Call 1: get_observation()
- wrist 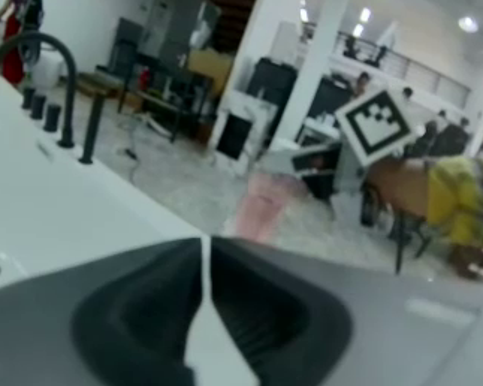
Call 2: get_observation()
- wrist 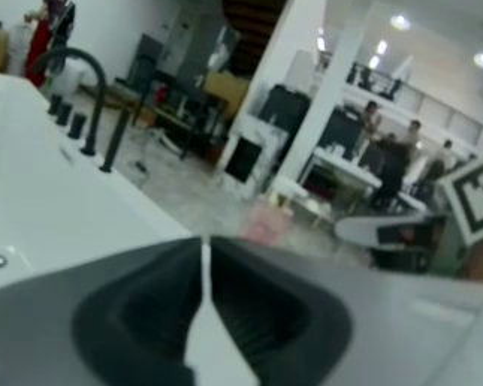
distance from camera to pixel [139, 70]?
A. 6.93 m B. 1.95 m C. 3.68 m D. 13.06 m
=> C
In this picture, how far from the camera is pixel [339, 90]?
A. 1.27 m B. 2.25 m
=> B
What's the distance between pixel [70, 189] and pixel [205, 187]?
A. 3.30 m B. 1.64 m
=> B
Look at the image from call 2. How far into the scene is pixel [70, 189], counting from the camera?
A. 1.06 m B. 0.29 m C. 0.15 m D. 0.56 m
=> D
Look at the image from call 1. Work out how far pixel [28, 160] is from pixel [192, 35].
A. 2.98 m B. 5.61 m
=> A
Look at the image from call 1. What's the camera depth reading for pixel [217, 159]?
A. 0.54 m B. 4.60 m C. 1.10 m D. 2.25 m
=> D
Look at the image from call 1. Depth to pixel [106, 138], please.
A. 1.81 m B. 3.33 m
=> A
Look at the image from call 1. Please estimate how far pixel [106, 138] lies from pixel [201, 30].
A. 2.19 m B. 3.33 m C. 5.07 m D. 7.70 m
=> A
